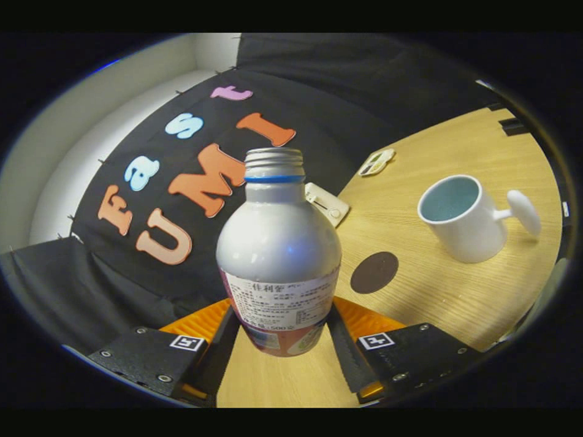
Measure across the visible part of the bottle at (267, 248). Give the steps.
True size ≈ 5.7 cm
Edges: (218, 239), (339, 263)
Size in pixels = √((339 − 218)² + (263 − 239)²) = 123 px
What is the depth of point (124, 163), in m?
0.688
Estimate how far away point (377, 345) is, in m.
0.061
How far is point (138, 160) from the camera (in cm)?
69.1
